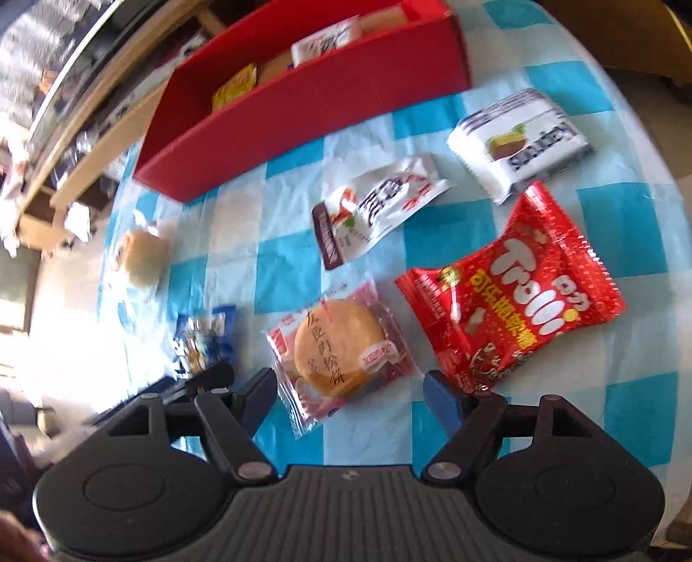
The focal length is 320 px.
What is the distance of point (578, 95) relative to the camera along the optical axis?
14.6 centimetres

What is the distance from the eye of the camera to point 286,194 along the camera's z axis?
23.2cm

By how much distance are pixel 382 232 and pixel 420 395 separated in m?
0.090

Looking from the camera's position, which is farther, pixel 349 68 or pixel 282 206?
pixel 282 206

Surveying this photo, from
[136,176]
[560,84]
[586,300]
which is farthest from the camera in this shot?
[136,176]

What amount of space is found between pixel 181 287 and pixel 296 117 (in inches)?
6.90

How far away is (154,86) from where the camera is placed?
347 mm

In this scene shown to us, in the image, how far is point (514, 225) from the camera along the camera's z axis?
0.144 meters

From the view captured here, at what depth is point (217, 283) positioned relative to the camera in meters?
0.244

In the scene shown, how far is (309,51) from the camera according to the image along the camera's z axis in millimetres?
217

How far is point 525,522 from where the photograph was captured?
1.49 inches

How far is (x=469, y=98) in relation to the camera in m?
0.183

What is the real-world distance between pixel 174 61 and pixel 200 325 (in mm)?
397

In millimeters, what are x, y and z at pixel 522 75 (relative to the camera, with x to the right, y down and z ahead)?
(127, -165, 168)

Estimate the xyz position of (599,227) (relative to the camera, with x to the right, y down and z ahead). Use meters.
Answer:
(0.141, -0.041, 0.137)

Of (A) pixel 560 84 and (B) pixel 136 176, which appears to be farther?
(B) pixel 136 176

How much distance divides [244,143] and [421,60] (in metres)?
0.145

